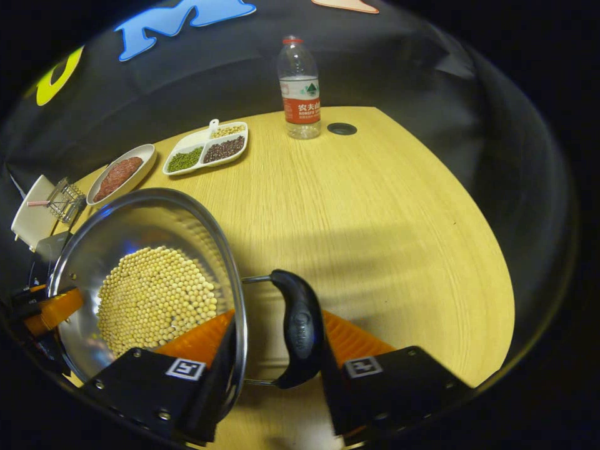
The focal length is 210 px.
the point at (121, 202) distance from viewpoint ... 159 millimeters
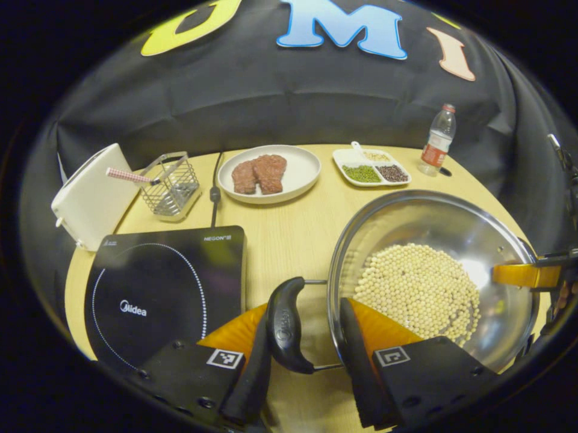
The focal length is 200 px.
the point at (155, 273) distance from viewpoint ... 186 millimeters
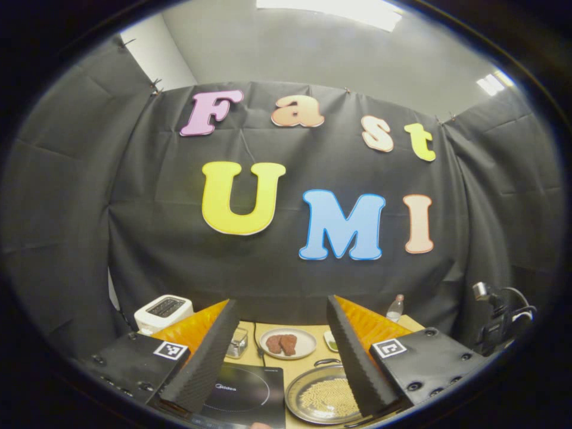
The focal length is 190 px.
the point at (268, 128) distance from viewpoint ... 863 millimeters
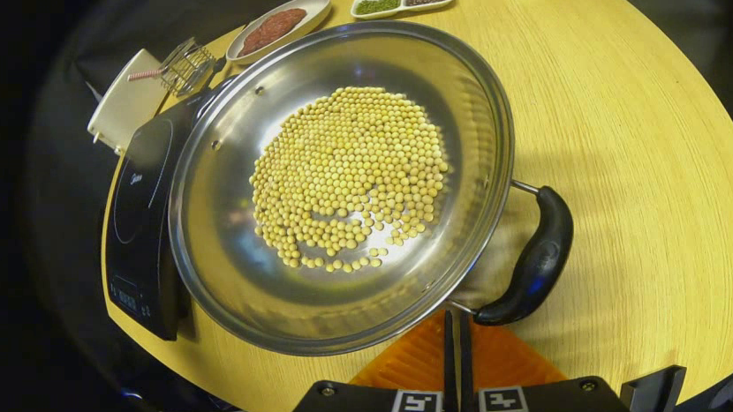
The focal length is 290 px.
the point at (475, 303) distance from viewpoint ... 160 millimeters
